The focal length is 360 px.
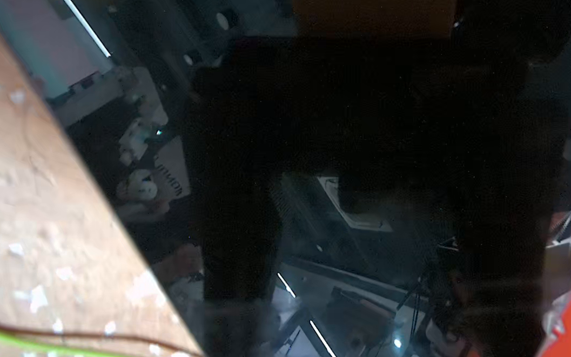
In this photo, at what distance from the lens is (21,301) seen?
0.14 meters

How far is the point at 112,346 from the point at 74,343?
0.01m

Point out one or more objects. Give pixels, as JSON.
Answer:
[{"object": "phone", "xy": [375, 155]}]

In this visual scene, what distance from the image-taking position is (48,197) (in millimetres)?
128

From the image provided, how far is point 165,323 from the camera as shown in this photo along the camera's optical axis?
16.4cm

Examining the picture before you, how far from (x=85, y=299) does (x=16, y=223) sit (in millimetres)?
34

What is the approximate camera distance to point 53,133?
12.2cm

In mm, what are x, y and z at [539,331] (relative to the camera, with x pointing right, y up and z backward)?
(51, -29, -63)

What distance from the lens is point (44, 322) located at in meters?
0.14

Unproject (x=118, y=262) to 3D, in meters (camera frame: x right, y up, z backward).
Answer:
(-0.057, -0.028, -0.145)

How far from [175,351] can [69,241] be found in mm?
67

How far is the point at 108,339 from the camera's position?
155mm

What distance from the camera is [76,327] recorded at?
0.485 ft

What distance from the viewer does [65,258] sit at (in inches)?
5.39
